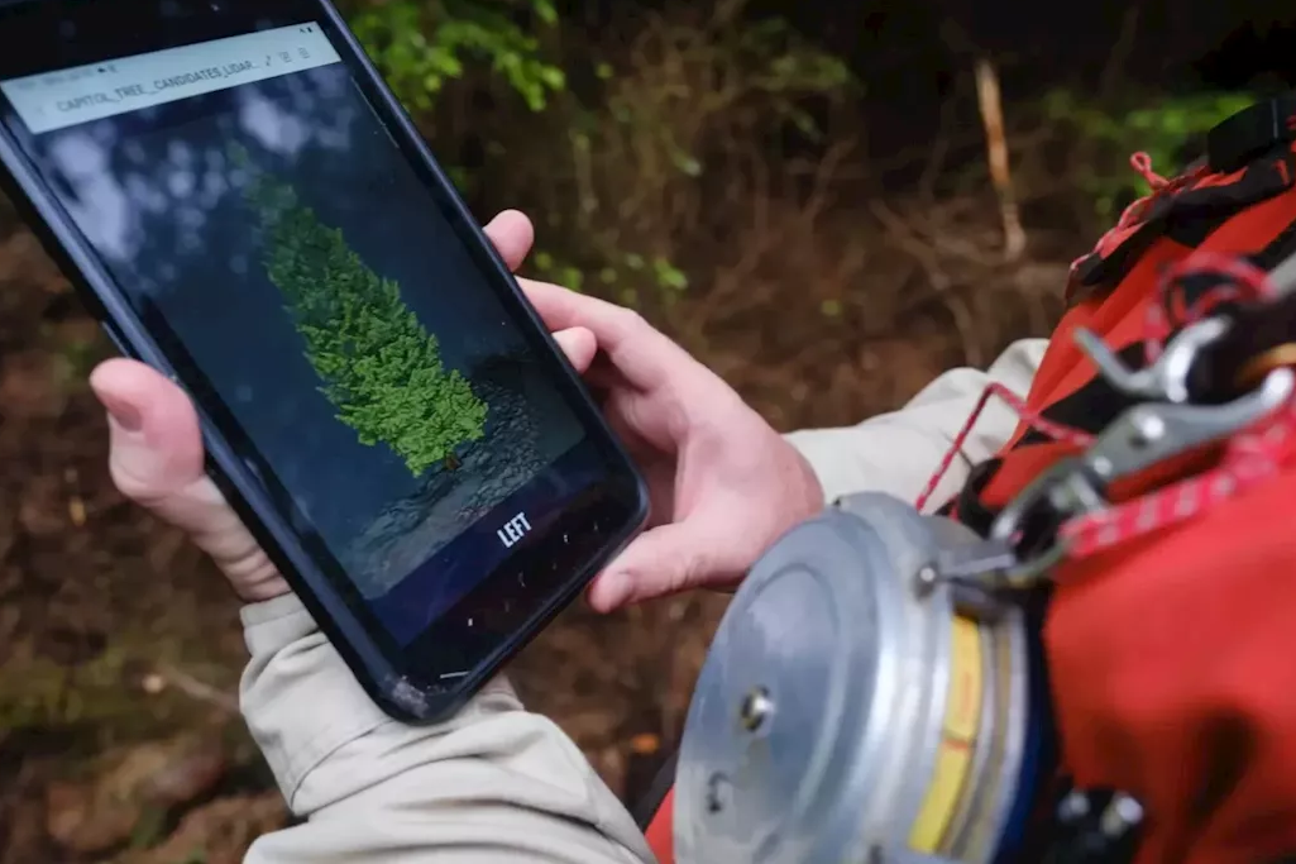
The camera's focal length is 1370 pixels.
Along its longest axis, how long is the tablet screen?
19.0cm
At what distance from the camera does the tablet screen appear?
35.0cm
